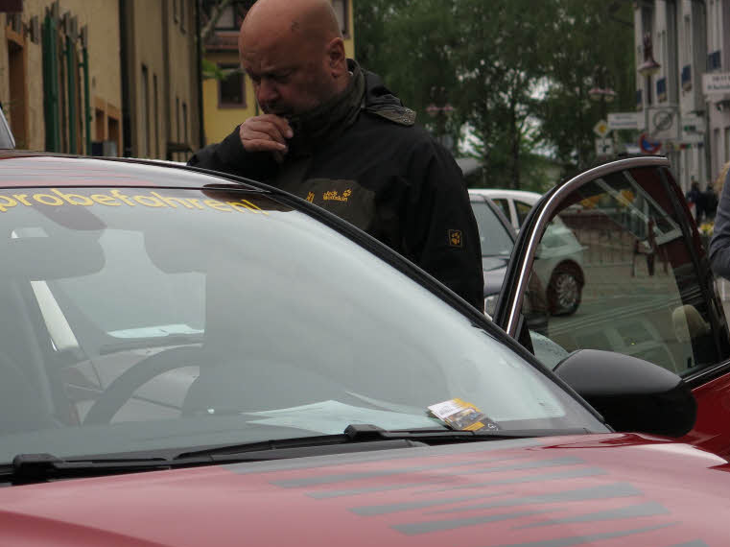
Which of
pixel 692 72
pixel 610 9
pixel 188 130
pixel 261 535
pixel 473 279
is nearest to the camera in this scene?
pixel 261 535

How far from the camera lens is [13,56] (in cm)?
1815

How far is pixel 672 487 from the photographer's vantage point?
250cm

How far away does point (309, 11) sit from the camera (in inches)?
171

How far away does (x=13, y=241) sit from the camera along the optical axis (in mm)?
2842

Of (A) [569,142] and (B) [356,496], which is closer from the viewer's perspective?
(B) [356,496]

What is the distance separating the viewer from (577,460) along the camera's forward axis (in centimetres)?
259

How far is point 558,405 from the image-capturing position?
301cm

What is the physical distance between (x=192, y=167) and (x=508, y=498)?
62.6 inches

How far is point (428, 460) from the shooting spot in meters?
2.51

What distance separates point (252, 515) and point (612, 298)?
2614 millimetres

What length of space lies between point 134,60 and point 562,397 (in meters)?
24.7

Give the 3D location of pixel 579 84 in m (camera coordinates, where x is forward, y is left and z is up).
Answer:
(70.68, -9.01, 7.90)

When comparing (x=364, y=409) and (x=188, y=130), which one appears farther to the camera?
(x=188, y=130)

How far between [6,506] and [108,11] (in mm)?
23877

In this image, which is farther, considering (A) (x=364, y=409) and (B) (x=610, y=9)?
(B) (x=610, y=9)

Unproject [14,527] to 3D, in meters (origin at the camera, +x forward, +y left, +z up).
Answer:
(2.09, 0.43, -0.31)

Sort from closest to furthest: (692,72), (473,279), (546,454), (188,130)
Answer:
(546,454) → (473,279) → (188,130) → (692,72)

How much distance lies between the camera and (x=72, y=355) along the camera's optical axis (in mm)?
2821

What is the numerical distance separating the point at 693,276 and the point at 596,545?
275cm

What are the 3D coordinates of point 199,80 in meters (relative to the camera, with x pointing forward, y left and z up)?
(40.02, 3.94, 4.59)

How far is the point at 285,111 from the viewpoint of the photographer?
436 cm

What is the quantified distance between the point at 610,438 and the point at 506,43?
224ft
